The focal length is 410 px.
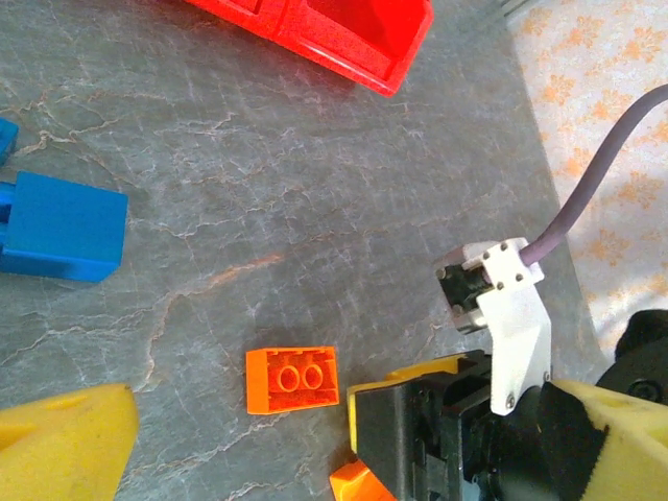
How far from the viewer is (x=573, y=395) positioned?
8.0 centimetres

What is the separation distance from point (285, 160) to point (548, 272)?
0.416m

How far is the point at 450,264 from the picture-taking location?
193 mm

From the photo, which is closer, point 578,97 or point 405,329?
point 405,329

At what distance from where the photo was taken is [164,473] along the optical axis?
183mm

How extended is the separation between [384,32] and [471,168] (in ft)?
0.630

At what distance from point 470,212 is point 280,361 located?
29.9 cm

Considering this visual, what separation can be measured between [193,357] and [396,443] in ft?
0.355

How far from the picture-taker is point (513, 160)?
22.10 inches

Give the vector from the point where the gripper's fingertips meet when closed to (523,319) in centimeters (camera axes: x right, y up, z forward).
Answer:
(8.0, 0.6, 7.7)

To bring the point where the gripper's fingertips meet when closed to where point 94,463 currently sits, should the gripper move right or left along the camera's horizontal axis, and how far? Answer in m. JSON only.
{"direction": "left", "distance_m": 0.048}

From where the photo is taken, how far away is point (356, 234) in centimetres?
31.0

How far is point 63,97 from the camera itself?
0.198m

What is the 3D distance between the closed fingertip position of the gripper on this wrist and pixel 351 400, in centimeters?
14.0

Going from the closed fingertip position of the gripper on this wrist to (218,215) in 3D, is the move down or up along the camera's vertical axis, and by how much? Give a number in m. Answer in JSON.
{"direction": "up", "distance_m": 0.056}

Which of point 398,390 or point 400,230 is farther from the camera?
point 400,230

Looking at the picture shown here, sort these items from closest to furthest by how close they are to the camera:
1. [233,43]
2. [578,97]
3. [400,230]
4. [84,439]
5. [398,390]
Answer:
[84,439]
[398,390]
[233,43]
[400,230]
[578,97]

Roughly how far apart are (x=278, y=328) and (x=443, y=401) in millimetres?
103

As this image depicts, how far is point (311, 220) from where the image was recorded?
0.284 m

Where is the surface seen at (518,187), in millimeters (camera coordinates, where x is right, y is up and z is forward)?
(253, 86, 545)

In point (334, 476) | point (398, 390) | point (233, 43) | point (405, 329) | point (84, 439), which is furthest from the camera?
point (405, 329)

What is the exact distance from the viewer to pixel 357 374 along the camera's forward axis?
27.4cm

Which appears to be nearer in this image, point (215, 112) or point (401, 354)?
point (215, 112)

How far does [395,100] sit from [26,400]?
14.38 inches

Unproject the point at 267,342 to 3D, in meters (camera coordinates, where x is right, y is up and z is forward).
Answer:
(-0.035, -0.052, 0.236)

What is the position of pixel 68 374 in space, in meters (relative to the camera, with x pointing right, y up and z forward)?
(-0.109, -0.051, 0.170)

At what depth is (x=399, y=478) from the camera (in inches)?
7.78
